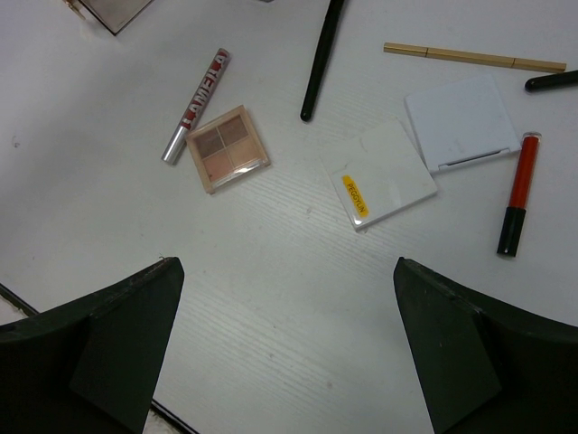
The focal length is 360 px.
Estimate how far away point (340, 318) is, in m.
0.296
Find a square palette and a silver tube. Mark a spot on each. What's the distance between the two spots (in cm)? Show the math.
Square palette: pixel (228, 147), depth ≈ 34.6 cm
Silver tube: pixel (196, 106), depth ≈ 36.0 cm
Difference across the image ≈ 5.7 cm
Depth difference = 36.0 - 34.6 = 1.4 cm
Total distance = √(difference across the image² + depth difference²) = √(5.7² + 1.4²) = 5.9 cm
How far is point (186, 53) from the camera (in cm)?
38.9
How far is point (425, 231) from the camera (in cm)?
29.6
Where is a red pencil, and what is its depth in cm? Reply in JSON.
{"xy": [519, 192], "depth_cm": 27.7}
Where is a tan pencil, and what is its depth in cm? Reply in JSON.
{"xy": [474, 56], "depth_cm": 31.4}
